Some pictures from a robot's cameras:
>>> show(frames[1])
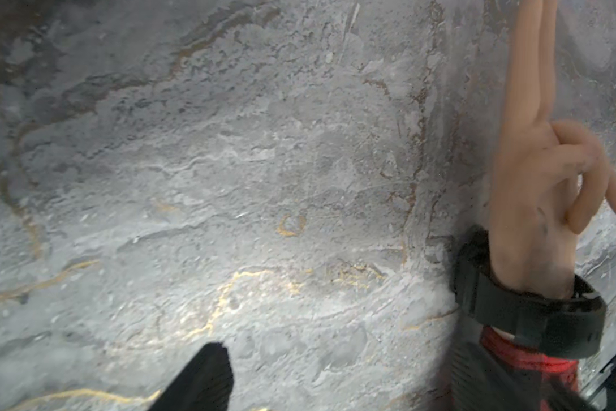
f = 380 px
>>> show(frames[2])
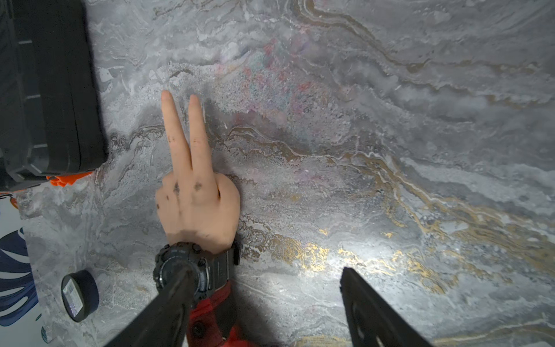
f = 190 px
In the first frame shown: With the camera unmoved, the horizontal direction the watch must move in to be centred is left.
